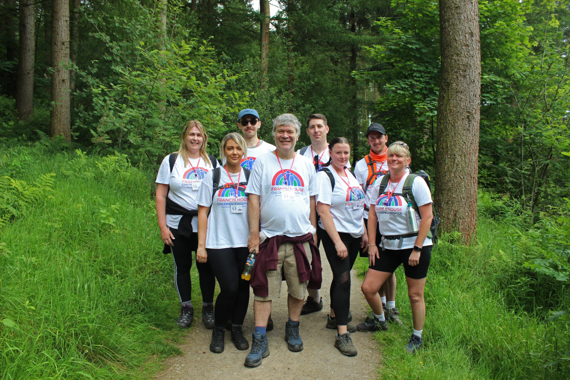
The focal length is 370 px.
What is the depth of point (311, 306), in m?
4.43
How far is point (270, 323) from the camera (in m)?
3.88
